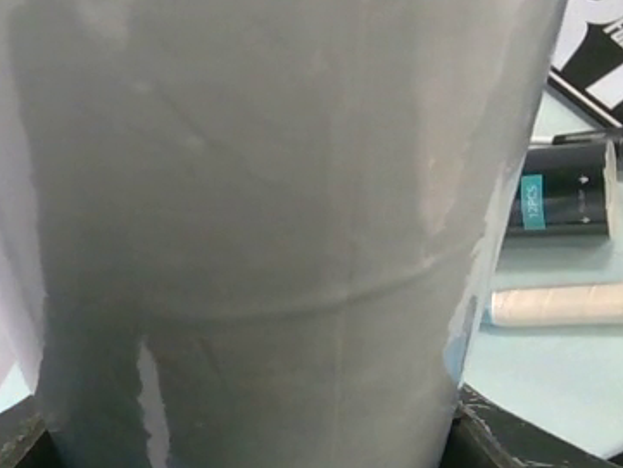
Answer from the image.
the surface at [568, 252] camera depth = 47.5 centimeters
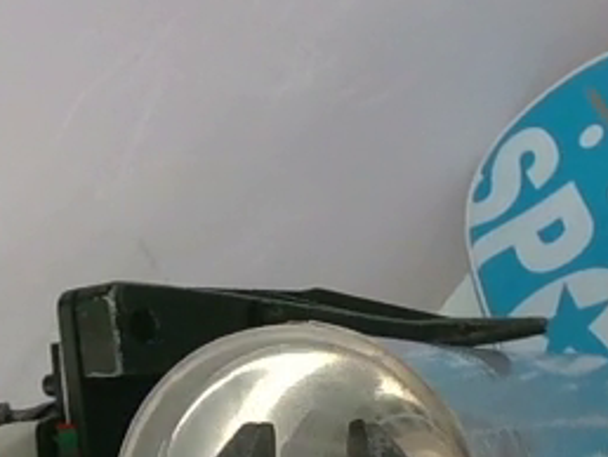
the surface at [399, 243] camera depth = 83.6 centimeters
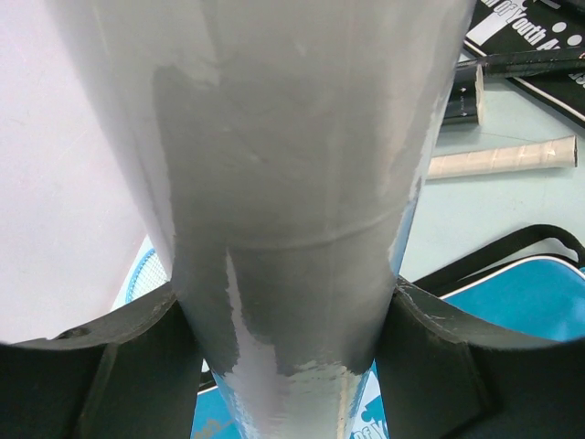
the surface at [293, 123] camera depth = 5.1 centimeters
